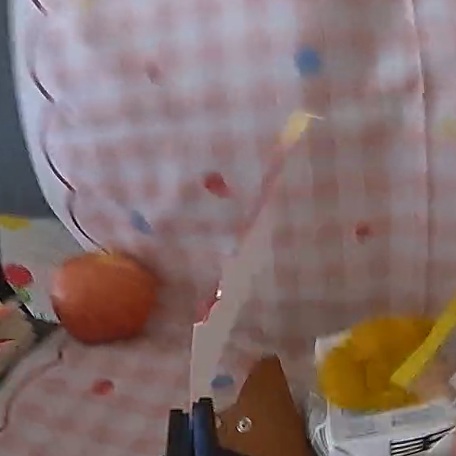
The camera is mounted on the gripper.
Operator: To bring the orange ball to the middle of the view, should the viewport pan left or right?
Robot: left
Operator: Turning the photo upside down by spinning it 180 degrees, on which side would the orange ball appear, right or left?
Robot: right
